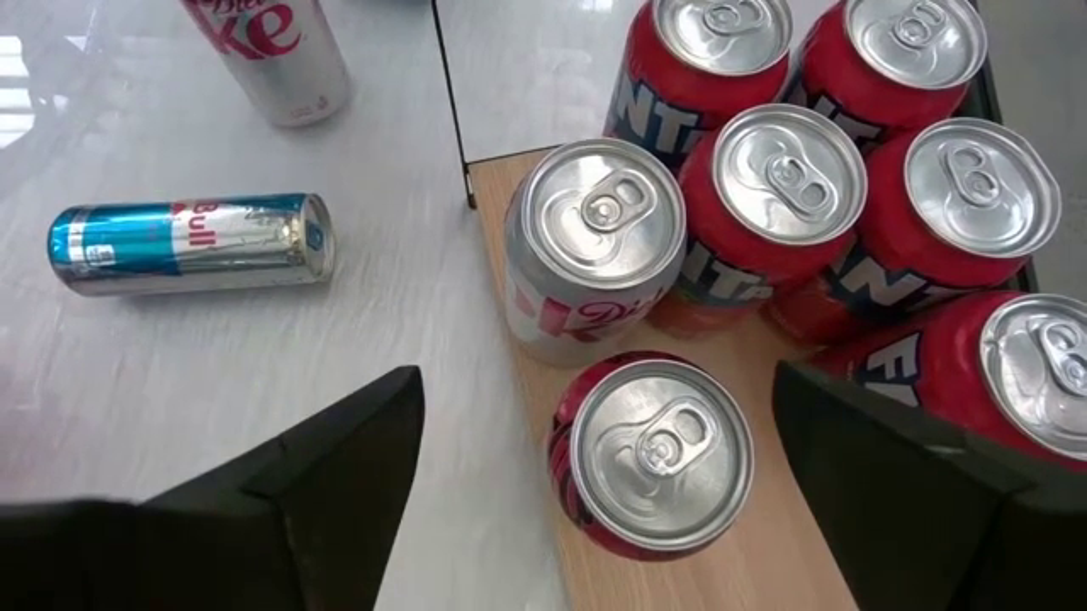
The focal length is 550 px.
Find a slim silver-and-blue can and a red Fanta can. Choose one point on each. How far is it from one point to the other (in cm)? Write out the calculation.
Slim silver-and-blue can: pixel (221, 243), depth ≈ 29.5 cm
Red Fanta can: pixel (651, 452), depth ≈ 15.9 cm
Gap in the image plane ≈ 21.8 cm
Depth gap = 29.5 - 15.9 = 13.6 cm
Total distance = √(gap in the image plane² + depth gap²) = √(21.8² + 13.6²) = 25.7 cm
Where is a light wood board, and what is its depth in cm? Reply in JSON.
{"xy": [768, 569], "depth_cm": 26.6}
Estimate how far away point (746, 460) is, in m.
0.161
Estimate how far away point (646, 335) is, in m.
0.293
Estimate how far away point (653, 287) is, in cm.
17.9
